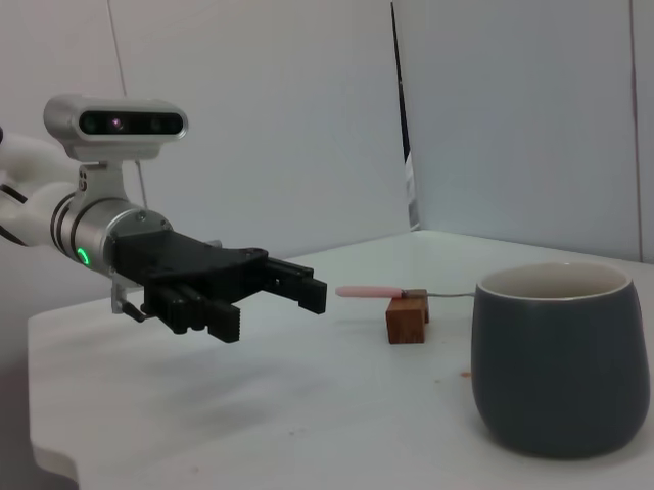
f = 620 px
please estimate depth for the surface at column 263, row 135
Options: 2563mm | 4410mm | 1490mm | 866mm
866mm
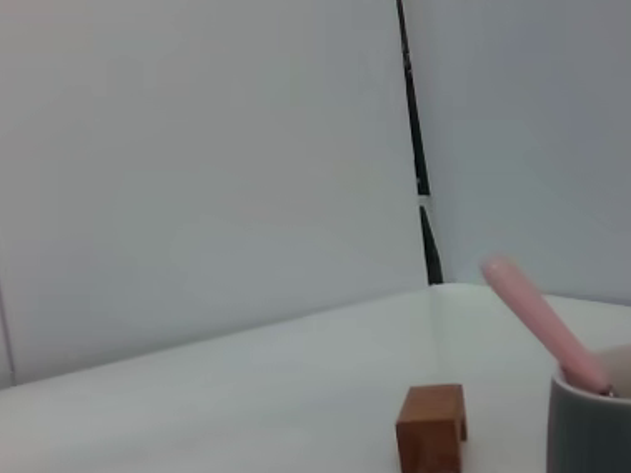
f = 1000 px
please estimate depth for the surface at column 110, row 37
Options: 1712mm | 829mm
829mm
